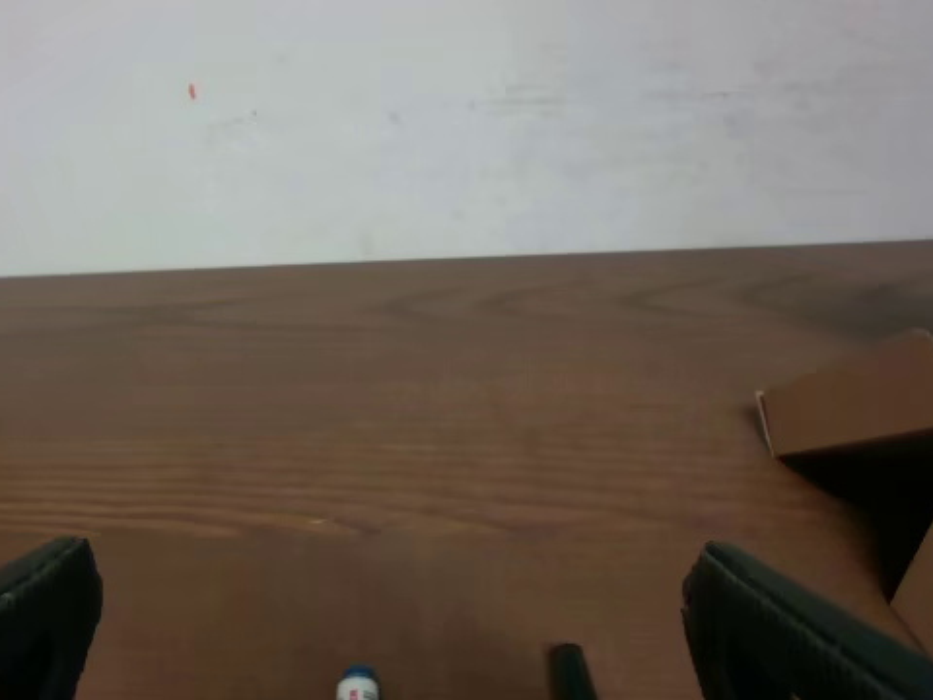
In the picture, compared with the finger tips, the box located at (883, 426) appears higher.
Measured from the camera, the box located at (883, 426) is 26 centimeters away.
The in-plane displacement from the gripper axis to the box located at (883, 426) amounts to 21 centimeters to the right and 7 centimeters down.
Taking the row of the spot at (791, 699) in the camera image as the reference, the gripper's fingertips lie above it.
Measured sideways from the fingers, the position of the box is 21 centimeters to the right.
